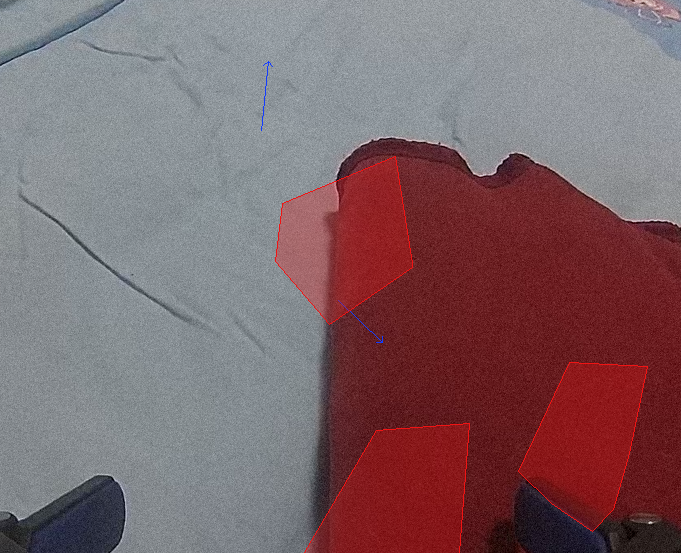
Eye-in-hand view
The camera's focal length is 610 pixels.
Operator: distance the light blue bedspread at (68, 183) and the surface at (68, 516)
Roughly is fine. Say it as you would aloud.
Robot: Twenty-one centimetres.
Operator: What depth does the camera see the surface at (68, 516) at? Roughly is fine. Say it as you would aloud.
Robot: Eleven centimetres.
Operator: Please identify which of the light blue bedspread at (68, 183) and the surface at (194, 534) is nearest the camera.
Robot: The surface at (194, 534).
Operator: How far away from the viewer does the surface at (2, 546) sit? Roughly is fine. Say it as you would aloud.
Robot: Eight centimetres.
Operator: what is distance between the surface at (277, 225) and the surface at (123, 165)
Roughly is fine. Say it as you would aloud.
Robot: Nine centimetres.
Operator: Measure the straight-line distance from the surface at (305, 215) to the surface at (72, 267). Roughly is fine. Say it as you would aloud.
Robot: Eleven centimetres.
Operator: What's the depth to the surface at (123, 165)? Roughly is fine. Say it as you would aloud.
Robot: Twenty-nine centimetres.
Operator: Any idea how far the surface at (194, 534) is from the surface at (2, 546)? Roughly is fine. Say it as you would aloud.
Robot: Thirteen centimetres.
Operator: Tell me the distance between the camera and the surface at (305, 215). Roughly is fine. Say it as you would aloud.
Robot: Twenty-nine centimetres.
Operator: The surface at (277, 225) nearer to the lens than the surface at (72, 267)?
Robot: No.
